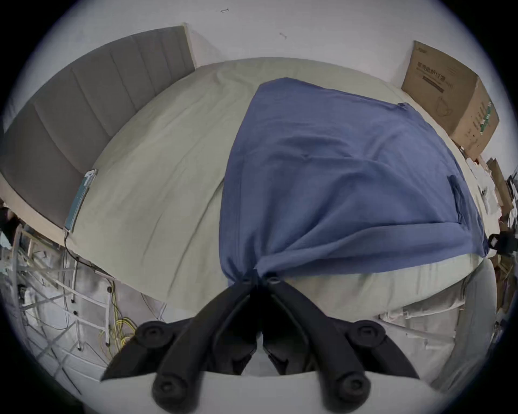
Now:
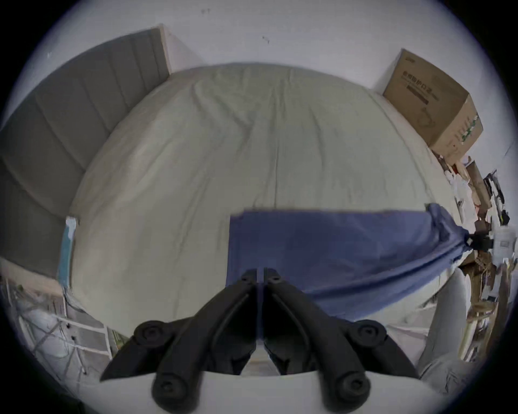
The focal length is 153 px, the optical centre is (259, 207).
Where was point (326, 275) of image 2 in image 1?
[337, 204]
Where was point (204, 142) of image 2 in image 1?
[219, 103]
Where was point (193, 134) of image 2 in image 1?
[210, 100]
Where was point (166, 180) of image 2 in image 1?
[180, 129]
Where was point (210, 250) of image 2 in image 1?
[206, 173]
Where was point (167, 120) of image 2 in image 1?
[189, 94]
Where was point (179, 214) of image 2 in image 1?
[186, 149]
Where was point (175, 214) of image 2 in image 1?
[182, 149]
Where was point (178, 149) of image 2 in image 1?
[195, 110]
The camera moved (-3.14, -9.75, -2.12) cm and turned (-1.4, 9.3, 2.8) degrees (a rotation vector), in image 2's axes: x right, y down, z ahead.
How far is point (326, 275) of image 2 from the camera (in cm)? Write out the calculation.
In image 1: (337, 204)
Lens distortion: too large to triangulate
Estimated depth ≈ 17.3 cm
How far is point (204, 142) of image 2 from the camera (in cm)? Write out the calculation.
In image 1: (219, 103)
Lens distortion: too large to triangulate
Estimated depth ≈ 27.3 cm
